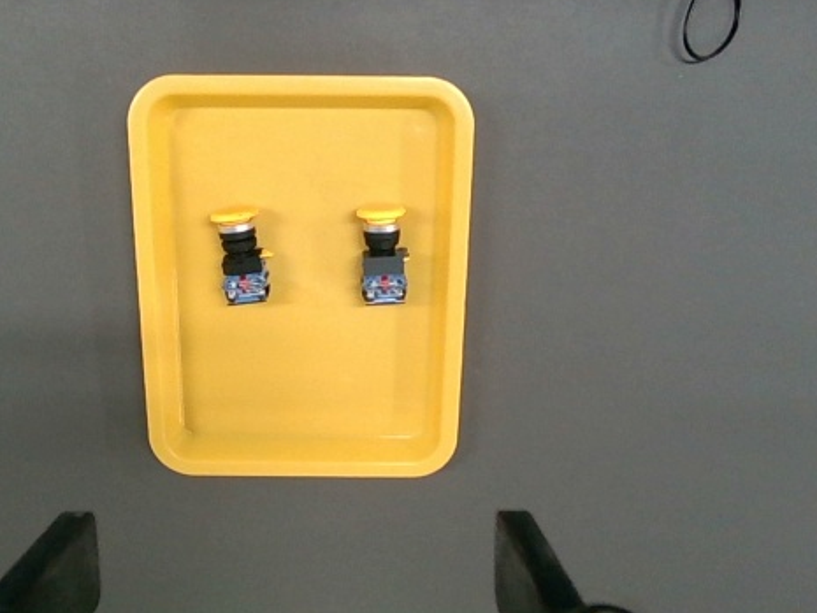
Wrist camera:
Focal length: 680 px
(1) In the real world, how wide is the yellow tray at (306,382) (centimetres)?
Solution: 26.4
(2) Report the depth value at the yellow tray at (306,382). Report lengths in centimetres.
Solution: 59.9
